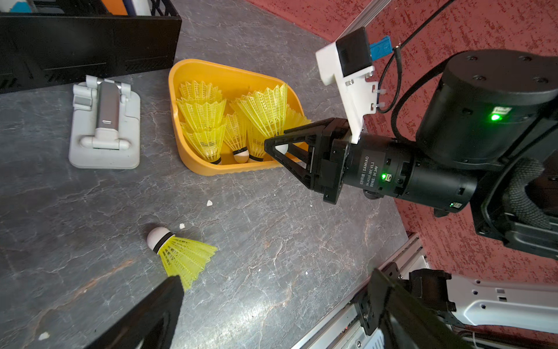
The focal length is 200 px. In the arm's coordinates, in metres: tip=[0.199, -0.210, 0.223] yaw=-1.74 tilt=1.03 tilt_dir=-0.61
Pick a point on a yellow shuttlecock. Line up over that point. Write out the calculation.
Yellow shuttlecock: pixel (184, 255)
Where the gripper would land: (188, 274)
Offset right in the image ≈ -0.008 m
Offset up in the image ≈ 0.020 m
Image right, in the arm's axes = (cos(yaw), sin(yaw)) = (cos(-1.74), sin(-1.74)) = (-0.168, -0.986)
Image up, in the arm's axes = (-sin(yaw), cos(yaw)) = (0.986, -0.168)
Move = offset right · image right + offset up · image up = -0.008 · (-0.168, -0.986) + 0.020 · (0.986, -0.168) = (0.021, 0.005) m
Target = tip + move = (0.199, -0.210) + (0.021, 0.005) = (0.220, -0.205) m
Distance to move = √(0.021² + 0.005²) = 0.022 m
Lined up already (within 0.02 m)? 0.022 ≥ 0.02, so no
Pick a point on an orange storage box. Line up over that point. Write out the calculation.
Orange storage box: pixel (235, 81)
Where the gripper would land: (188, 274)
Offset right in the image ≈ 0.028 m
Offset up in the image ≈ 0.289 m
Image right, in the arm's axes = (cos(yaw), sin(yaw)) = (cos(-1.74), sin(-1.74)) = (-0.168, -0.986)
Image up, in the arm's axes = (-sin(yaw), cos(yaw)) = (0.986, -0.168)
Move = offset right · image right + offset up · image up = 0.028 · (-0.168, -0.986) + 0.289 · (0.986, -0.168) = (0.280, -0.076) m
Target = tip + move = (0.199, -0.210) + (0.280, -0.076) = (0.479, -0.286) m
Distance to move = √(0.280² + (-0.076)²) = 0.290 m
Lined up already (within 0.02 m)? 0.290 ≥ 0.02, so no
